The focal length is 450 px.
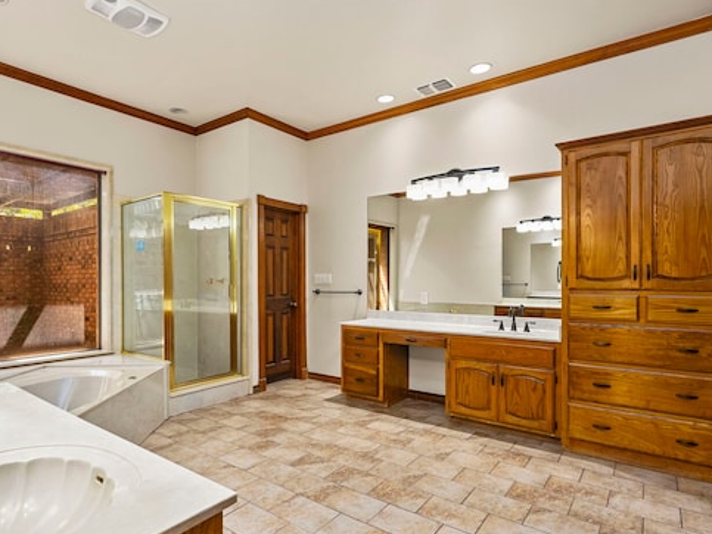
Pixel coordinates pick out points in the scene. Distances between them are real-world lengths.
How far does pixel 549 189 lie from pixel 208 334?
344 centimetres

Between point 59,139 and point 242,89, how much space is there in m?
1.67

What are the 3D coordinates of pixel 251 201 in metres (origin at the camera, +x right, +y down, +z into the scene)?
(-1.09, -0.67, 4.60)

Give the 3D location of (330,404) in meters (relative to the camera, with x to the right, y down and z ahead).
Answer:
(-0.25, 1.31, 4.19)

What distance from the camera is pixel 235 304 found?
4.60 metres

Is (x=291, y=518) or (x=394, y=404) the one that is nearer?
(x=291, y=518)

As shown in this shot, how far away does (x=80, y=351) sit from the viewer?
397cm

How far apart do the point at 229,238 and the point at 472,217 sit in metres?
2.41

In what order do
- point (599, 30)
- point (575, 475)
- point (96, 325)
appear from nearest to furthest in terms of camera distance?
point (575, 475)
point (599, 30)
point (96, 325)

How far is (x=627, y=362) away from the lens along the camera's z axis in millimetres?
2922

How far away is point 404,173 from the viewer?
4580 millimetres

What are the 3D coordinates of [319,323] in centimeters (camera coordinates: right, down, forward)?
(-44, 66, 512)

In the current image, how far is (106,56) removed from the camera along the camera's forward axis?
134 inches

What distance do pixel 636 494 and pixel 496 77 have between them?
10.6 ft

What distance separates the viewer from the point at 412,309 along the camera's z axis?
4.55 m

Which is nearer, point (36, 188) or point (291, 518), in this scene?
point (291, 518)

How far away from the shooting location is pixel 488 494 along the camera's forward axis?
8.19 feet

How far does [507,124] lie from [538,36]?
0.76m

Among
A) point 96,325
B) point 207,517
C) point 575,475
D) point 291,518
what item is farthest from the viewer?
point 96,325

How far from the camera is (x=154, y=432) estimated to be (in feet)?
11.0

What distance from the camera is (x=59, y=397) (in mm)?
3313

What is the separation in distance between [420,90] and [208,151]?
237 centimetres

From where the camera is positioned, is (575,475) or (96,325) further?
(96,325)
